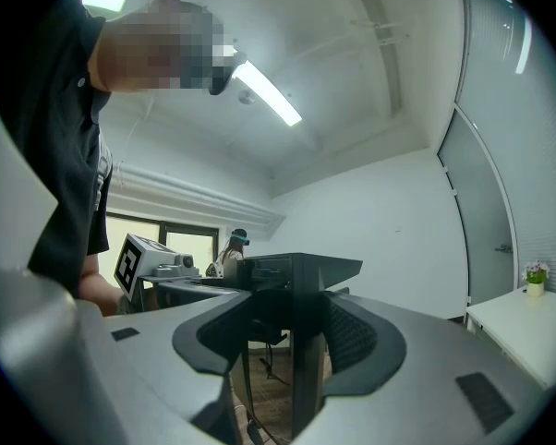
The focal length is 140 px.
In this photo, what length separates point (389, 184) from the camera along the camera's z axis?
5.341 feet

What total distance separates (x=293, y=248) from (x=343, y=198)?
1.238 m

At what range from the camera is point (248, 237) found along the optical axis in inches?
102.01

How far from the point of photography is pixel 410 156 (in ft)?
4.689

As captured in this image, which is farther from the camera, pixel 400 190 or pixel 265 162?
pixel 265 162

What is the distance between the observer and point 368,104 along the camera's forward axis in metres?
1.640

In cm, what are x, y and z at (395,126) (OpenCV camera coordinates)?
(198.8, -166.3, 162.3)

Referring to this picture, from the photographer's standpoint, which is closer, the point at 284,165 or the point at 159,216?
the point at 159,216

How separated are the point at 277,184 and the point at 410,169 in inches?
98.50

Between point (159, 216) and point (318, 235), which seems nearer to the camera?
point (159, 216)

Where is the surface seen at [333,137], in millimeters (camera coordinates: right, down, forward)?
(1064, -1659, 2320)

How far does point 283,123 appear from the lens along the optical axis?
2071mm

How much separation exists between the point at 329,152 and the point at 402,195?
147.6cm

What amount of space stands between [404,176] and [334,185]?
1.086m

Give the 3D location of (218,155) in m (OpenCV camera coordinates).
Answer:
(-1.069, -1.185, 2.253)

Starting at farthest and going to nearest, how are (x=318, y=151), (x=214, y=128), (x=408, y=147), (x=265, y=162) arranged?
(x=265, y=162) > (x=318, y=151) > (x=214, y=128) > (x=408, y=147)

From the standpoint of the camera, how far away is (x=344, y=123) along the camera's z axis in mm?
2068

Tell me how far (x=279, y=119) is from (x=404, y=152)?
207.5cm

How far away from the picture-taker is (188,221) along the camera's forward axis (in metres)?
1.862

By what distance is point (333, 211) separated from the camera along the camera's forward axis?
7.000 ft

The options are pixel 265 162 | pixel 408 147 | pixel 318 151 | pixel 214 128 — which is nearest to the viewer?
pixel 408 147

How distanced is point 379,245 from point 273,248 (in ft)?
6.204

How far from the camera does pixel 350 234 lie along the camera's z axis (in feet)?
6.262
